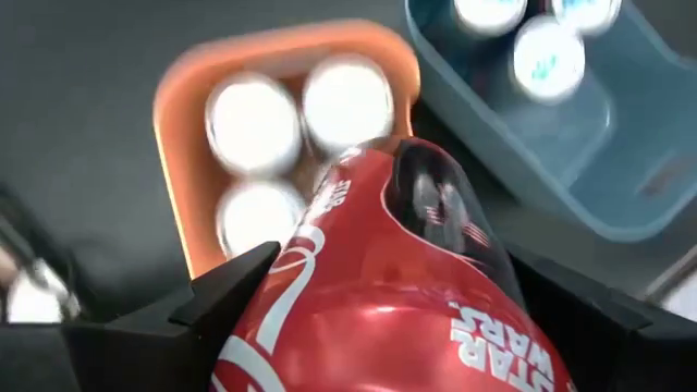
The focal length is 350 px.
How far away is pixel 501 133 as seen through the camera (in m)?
0.256

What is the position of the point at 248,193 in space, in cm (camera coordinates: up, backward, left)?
(0.4, -23.2, 6.8)

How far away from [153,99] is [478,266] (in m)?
0.366

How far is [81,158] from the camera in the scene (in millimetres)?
335

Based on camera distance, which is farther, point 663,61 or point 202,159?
point 663,61

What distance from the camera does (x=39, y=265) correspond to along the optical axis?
32.0cm

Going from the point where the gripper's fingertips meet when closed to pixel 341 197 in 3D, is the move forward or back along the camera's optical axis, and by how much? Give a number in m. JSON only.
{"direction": "back", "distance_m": 0.020}

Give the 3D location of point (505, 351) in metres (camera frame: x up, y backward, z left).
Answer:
(-0.024, -0.056, -0.025)

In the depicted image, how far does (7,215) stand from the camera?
327 millimetres

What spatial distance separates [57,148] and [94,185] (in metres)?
0.048

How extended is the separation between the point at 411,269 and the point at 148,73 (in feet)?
1.220

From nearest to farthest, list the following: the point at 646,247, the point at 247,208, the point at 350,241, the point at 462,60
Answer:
the point at 350,241 → the point at 247,208 → the point at 462,60 → the point at 646,247

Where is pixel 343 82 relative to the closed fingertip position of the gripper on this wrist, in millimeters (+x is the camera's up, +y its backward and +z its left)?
(99, -129, 16)

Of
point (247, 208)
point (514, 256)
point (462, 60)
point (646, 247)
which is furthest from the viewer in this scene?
point (646, 247)

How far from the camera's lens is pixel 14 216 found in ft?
1.079

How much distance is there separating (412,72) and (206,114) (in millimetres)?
146

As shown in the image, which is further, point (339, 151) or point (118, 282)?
point (118, 282)

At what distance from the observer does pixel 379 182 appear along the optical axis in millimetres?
90

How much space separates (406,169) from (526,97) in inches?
7.89

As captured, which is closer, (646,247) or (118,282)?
(118,282)

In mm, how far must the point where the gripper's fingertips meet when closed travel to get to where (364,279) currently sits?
50

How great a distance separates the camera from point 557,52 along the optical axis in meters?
0.249

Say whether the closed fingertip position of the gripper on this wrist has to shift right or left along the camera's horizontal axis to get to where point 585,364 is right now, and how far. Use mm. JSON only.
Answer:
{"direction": "right", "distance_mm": 35}

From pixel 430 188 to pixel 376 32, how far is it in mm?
197

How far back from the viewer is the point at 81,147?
1.097 feet

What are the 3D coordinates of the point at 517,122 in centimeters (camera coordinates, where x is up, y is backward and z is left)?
(8.4, -38.4, -18.2)

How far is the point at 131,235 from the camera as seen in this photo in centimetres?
34.2
